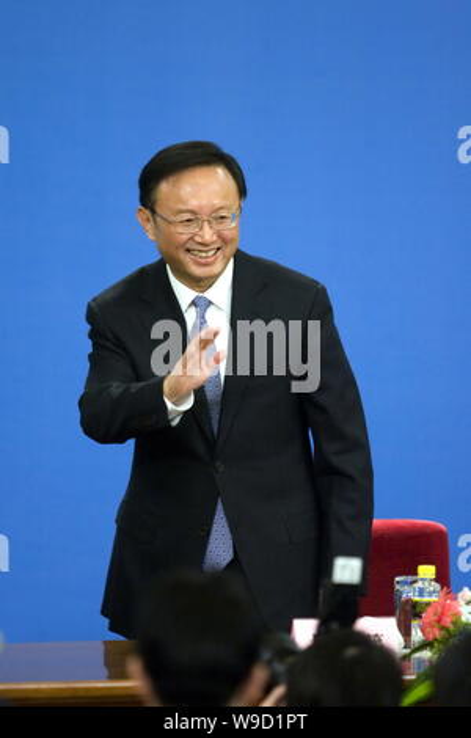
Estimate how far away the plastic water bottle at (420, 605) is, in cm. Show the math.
Endpoints: (434, 565), (412, 646)
Real span ≈ 15.2 cm
Apparent span = sqrt((434 - 412)^2 + (646 - 565)^2) = 84 px
Focal length ≈ 5930 px
Depth = focal length * real span / apparent span = 5930 * 15.2 / 84 = 1073.0 cm
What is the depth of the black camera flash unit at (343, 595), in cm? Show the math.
Endpoints: (345, 556), (336, 628)
Real span ≈ 11.7 cm
Apparent span = sqrt((345 - 336)^2 + (628 - 556)^2) = 73 px
Depth = focal length * real span / apparent span = 5930 * 11.7 / 73 = 950.4 cm
